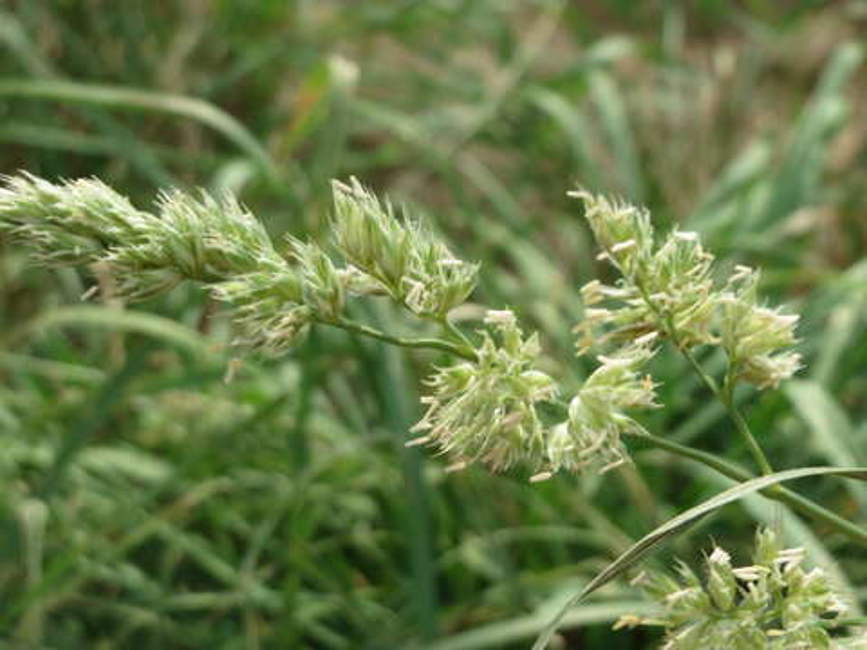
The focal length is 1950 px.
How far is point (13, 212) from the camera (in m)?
0.24
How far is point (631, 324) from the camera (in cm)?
24.8
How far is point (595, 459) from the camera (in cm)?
23.5
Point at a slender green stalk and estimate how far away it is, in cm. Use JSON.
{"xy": [710, 385], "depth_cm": 24.7}
